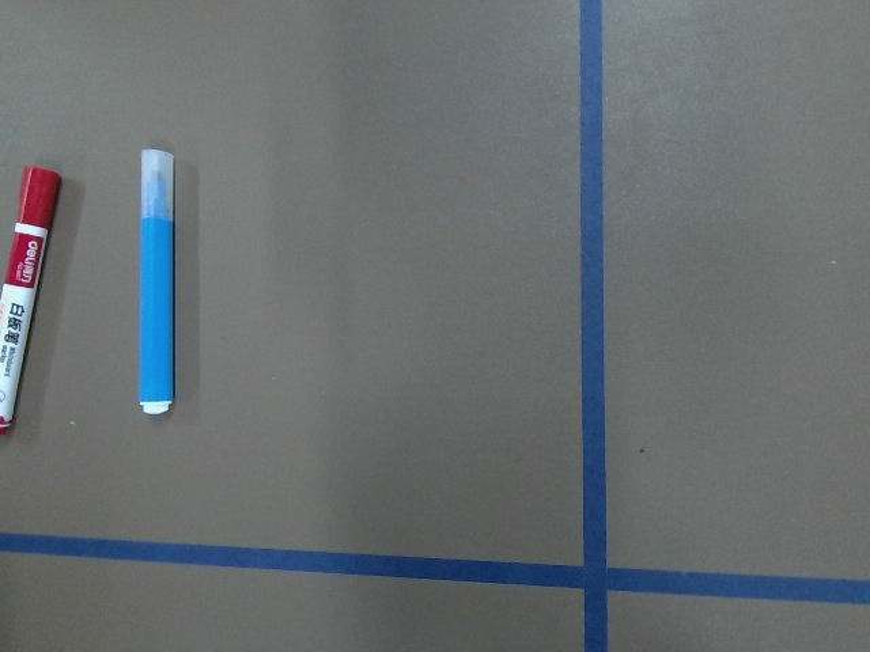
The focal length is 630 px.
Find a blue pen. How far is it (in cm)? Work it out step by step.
Location: (159, 285)
Edges: (157, 150), (157, 414)
Apparent size = 414 − 150 = 264 px
Actual size ≈ 13.5 cm
Depth = focal length × actual size ÷ apparent size = 630 × 13.5 ÷ 264 = 32.2 cm
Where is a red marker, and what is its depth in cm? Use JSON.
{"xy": [21, 292], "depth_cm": 33.2}
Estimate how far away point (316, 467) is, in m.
0.31
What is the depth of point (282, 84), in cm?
32.2
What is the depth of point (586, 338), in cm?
28.8
